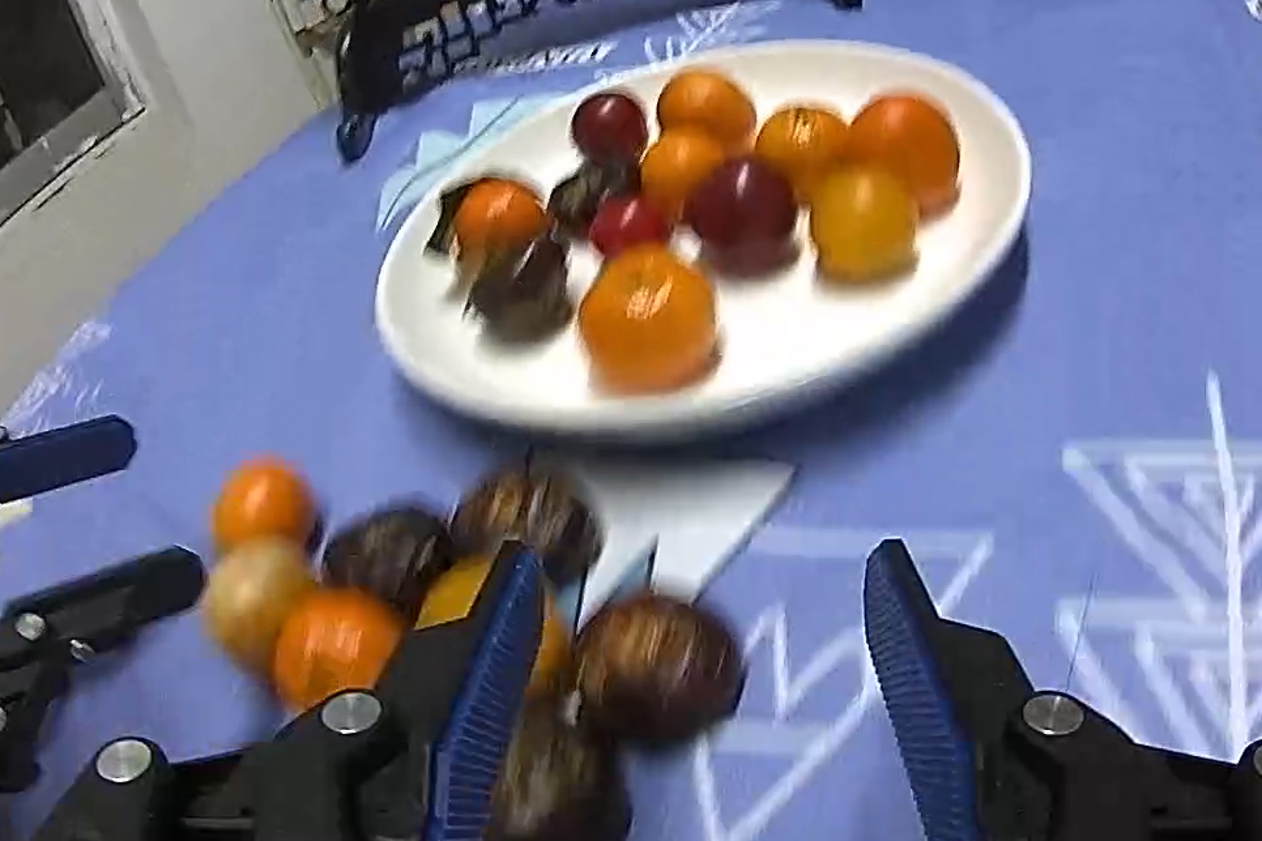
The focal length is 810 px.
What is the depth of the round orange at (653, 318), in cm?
25.6
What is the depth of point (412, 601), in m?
0.203
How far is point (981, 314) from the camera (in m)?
0.262
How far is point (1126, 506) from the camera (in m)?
0.192
